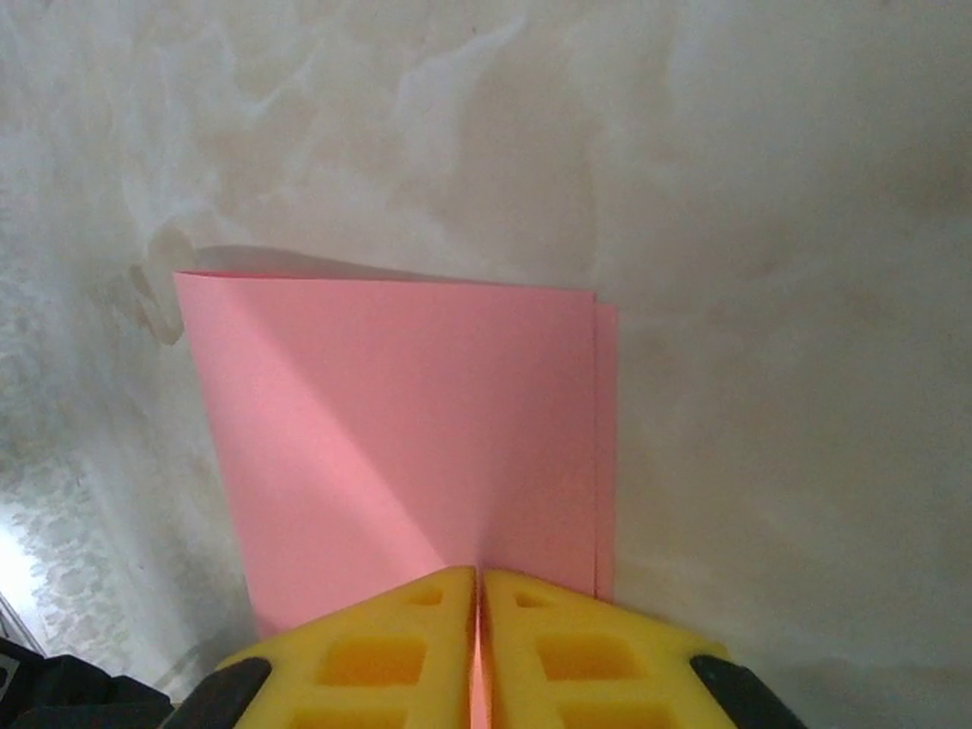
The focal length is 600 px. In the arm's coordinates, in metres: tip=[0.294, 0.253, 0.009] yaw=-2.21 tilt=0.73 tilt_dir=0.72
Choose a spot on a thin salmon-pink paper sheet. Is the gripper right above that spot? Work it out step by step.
Thin salmon-pink paper sheet: at (410, 429)
Where the gripper would land: (490, 596)
Gap right in the image ≈ -0.014 m
Gap up in the image ≈ 0.026 m
Image right, in the arm's axes = (cos(yaw), sin(yaw)) = (cos(-2.21), sin(-2.21)) = (-0.597, -0.803)
Image up, in the arm's axes = (-sin(yaw), cos(yaw)) = (0.803, -0.597)
Move = gap right × image right + gap up × image up = -0.014 × (-0.597, -0.803) + 0.026 × (0.803, -0.597) = (0.029, -0.004) m
Target = tip + move = (0.294, 0.253) + (0.029, -0.004) = (0.323, 0.249) m
Distance to move = √(0.029² + (-0.004)²) = 0.029 m
Lined up (within 0.02 m)? 0.029 ≥ 0.02, so no
